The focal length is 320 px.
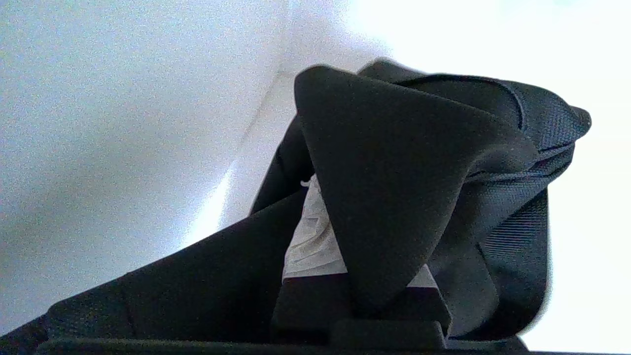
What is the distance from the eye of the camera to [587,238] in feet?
1.570

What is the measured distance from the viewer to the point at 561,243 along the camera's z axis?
0.463 metres

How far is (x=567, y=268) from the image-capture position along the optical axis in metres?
0.442

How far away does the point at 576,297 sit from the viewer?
1.382 feet

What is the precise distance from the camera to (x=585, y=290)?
0.430m

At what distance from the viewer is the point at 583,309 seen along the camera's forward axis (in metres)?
0.413

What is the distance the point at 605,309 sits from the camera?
1.378 ft

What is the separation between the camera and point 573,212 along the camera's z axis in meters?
0.501
